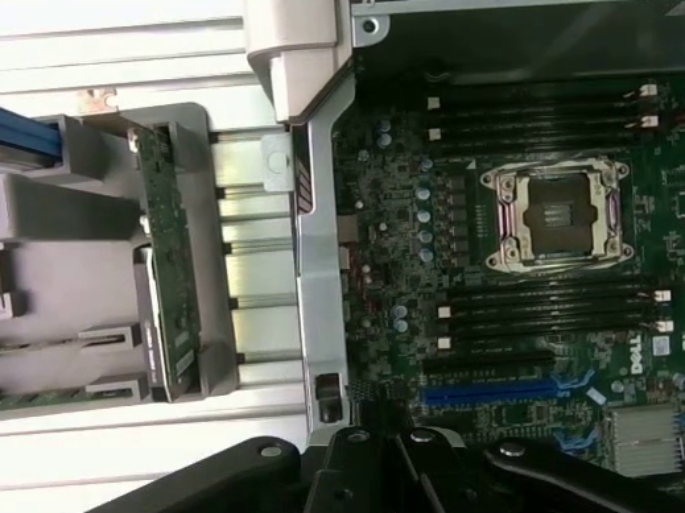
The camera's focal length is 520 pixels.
- depth reading for the spot at pixel (330, 355): 21 cm
- the spot at pixel (151, 280) camera distance: 29 cm
- estimated depth of the spot at pixel (613, 418): 35 cm
- estimated depth of the spot at pixel (477, 153): 35 cm
- distance from camera to the spot at pixel (160, 339): 29 cm
- true distance the spot at pixel (330, 355) to the spot at pixel (477, 153): 20 cm
